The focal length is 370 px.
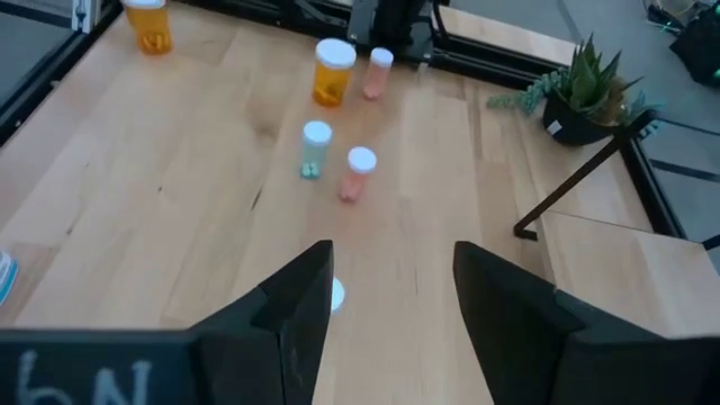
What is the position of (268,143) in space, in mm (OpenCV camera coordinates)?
(-100, -63, 398)

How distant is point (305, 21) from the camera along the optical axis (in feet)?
1.681

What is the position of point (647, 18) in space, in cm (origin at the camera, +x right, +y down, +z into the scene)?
(261.5, -165.7, 328.2)

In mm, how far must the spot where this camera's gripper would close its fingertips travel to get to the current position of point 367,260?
241

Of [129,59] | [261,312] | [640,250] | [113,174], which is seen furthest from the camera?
[129,59]

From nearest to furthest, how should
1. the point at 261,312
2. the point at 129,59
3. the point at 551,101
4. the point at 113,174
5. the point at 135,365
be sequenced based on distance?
the point at 135,365, the point at 261,312, the point at 113,174, the point at 129,59, the point at 551,101

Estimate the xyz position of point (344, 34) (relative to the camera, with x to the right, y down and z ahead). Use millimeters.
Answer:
(-22, -239, 521)

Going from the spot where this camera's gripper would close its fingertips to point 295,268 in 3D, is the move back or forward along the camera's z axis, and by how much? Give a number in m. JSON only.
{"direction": "back", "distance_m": 0.022}

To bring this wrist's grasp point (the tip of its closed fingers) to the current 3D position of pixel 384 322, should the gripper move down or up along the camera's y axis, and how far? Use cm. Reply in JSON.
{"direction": "down", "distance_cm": 8.8}

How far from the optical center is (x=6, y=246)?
285 mm

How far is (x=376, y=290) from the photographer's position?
332 millimetres

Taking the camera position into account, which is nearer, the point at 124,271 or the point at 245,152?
the point at 124,271

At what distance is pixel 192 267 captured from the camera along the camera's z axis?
30.7 centimetres

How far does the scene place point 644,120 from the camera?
0.870 ft

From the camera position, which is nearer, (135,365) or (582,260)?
(135,365)

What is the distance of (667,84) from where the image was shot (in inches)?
104.77

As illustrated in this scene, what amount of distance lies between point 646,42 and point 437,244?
3754 mm

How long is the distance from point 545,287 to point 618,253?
1.181 feet

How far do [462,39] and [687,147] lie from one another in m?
2.527

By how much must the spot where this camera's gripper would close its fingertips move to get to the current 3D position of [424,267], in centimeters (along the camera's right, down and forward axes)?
(5.3, 4.6, 24.7)

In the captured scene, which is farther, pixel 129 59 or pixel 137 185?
pixel 129 59

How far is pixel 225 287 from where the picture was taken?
30.4 centimetres

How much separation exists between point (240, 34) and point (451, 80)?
30.6cm

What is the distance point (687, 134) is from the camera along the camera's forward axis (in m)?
2.334

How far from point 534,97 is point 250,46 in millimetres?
402

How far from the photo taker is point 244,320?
6.2 centimetres

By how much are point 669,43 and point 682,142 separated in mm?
1418
